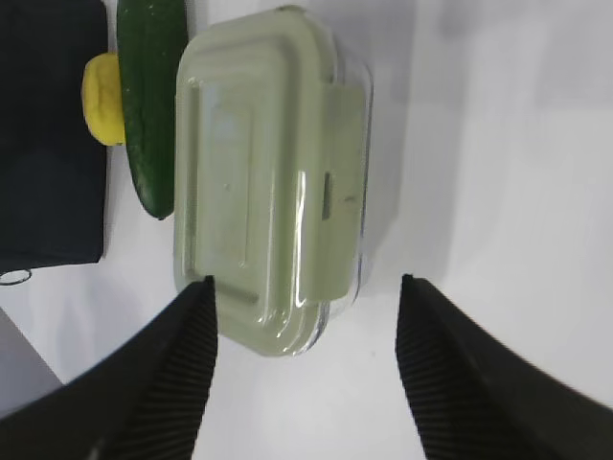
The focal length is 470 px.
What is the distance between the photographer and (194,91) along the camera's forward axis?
8.94 inches

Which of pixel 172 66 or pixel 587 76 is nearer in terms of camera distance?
pixel 587 76

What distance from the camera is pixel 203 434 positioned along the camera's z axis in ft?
1.17

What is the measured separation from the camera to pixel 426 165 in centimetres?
21.5

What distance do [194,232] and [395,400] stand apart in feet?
0.43

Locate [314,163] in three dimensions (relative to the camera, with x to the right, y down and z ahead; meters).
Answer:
(0.002, -0.019, 0.181)

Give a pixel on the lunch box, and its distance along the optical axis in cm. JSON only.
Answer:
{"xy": [306, 288], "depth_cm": 19.2}

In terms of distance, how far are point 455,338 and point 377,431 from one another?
0.18 metres

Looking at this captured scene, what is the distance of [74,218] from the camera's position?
0.42 meters

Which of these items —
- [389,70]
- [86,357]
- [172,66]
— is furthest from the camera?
[86,357]

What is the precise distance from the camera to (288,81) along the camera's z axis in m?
0.18

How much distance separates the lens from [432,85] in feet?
0.69

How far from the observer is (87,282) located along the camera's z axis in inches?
19.25

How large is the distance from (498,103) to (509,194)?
3.7cm

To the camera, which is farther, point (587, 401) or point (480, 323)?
point (480, 323)

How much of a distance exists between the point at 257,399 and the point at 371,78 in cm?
21.5

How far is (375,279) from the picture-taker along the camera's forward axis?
0.782ft

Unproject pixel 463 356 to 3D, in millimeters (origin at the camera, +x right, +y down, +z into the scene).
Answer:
(27, 25, 82)
